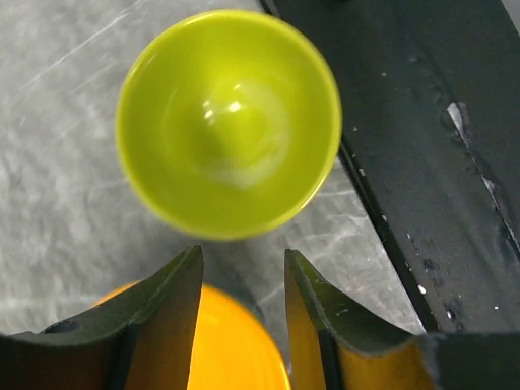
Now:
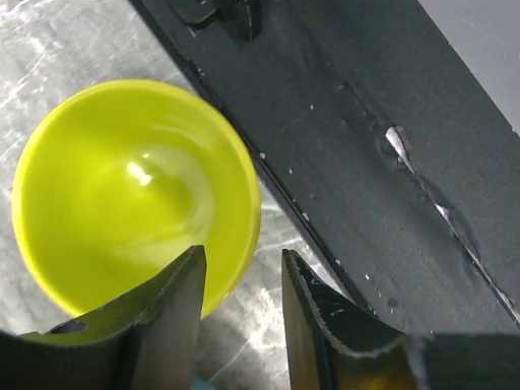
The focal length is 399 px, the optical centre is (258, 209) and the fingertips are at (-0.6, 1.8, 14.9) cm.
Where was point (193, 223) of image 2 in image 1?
[266, 156]
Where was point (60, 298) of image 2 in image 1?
[146, 197]
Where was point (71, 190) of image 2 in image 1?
[167, 106]
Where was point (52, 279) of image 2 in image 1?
[142, 181]
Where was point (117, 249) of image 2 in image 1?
[197, 167]
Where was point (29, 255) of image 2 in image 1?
[124, 158]
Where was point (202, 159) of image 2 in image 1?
[286, 100]
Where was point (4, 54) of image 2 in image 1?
out of view
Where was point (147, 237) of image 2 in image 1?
[224, 162]
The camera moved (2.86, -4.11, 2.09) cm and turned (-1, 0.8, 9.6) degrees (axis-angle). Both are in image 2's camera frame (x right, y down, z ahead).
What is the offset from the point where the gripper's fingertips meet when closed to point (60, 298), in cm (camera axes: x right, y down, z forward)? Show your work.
In image 1: (146, 197)
Lens distortion: small
Corrected for the turn = (146, 197) rotated by (1, -0.8, -9.6) degrees = (139, 209)
Disparity in y = 209 − 298 = -89 px
Pixels from centre = 209 − 209 = 0 px
Depth = (focal length × move down − pixels from centre × move ahead) / disparity = (399 × (-4.11) − 0 × 2.09) / (-89) = (-1639.89 − 0) / (-89) = -1639.89 / (-89) = 18.4 cm
Right of the camera = (x − centre x) × depth / focal length = (60 − 258) × 18.4 / 399 = -9.1 cm
Down from the camera = (y − centre y) × depth / focal length = (298 − 209) × 18.4 / 399 = 4.1 cm
From the fingertips = (right, down, depth) − fingertips = (-9.1, 4.1, 18.4) − (-0.6, 1.8, 14.9) = (-8.5, 2.3, 3.5) cm
Between the fingers? no
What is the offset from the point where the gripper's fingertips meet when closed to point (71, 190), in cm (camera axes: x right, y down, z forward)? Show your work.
In image 1: (167, 106)
Lens distortion: small
Corrected for the turn = (167, 106) rotated by (1, -0.8, -9.6) degrees = (144, 115)
Disparity in y = 115 − 190 = -75 px
Pixels from centre = 115 − 209 = -94 px
Depth = (focal length × move down − pixels from centre × move ahead) / disparity = (399 × (-4.11) − (-94) × 2.09) / (-75) = (-1639.89 − (-196.46)) / (-75) = -1443.43 / (-75) = 19.2 cm
Right of the camera = (x − centre x) × depth / focal length = (71 − 258) × 19.2 / 399 = -9.0 cm
Down from the camera = (y − centre y) × depth / focal length = (190 − 209) × 19.2 / 399 = -0.9 cm
From the fingertips = (right, down, depth) − fingertips = (-9.0, -0.9, 19.2) − (-0.6, 1.8, 14.9) = (-8.4, -2.7, 4.3) cm
Between the fingers? no
